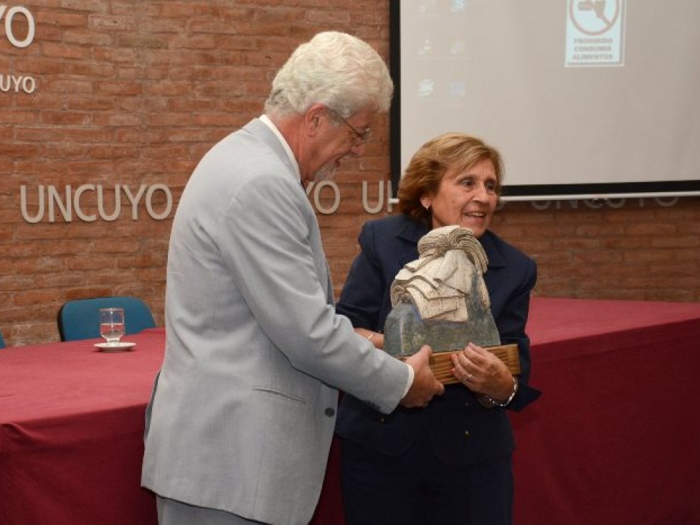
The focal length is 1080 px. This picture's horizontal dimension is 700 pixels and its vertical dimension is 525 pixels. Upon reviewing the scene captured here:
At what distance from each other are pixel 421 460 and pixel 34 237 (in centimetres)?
363

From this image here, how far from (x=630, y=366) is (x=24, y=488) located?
7.40ft

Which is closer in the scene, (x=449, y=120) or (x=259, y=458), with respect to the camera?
(x=259, y=458)

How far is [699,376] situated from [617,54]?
306 centimetres

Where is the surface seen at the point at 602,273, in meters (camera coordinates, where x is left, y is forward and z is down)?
(-1.60, 6.80, 0.07)

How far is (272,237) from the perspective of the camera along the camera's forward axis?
70.8 inches

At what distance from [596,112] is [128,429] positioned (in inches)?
191

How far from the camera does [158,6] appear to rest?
566 cm

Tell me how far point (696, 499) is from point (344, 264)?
8.73 feet

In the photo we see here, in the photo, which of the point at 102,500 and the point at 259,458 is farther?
the point at 102,500

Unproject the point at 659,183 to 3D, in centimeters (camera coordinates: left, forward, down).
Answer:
(-192, 666, -49)

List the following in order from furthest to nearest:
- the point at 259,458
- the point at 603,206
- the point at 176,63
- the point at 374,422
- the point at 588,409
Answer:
the point at 603,206 > the point at 176,63 > the point at 588,409 > the point at 374,422 > the point at 259,458

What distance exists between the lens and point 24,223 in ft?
17.5

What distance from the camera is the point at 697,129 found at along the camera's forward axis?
6.66 metres

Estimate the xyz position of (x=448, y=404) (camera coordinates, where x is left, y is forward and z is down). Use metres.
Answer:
(-0.21, 2.25, 0.30)

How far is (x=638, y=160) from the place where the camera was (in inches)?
260

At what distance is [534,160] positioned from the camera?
6.46 meters

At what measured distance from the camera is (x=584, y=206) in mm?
6733

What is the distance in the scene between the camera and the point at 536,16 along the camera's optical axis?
6369mm

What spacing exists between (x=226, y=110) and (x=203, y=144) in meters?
0.23

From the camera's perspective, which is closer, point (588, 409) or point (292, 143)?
point (292, 143)

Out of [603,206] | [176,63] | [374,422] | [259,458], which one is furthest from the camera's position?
[603,206]

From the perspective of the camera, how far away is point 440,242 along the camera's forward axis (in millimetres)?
2245
